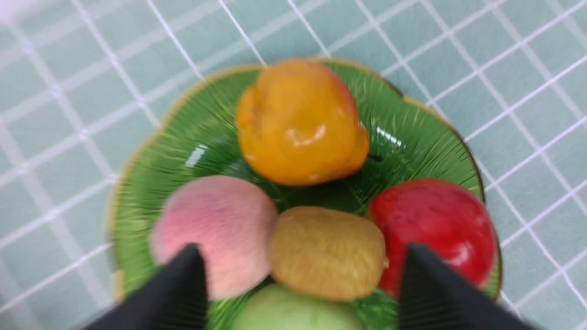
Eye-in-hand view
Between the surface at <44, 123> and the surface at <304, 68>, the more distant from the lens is the surface at <44, 123>.
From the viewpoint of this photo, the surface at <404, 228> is 22.9 centimeters away.
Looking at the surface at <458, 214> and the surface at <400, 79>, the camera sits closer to the surface at <458, 214>.
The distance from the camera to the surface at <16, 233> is 28.3 centimeters.
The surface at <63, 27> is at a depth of 30.8 centimeters.
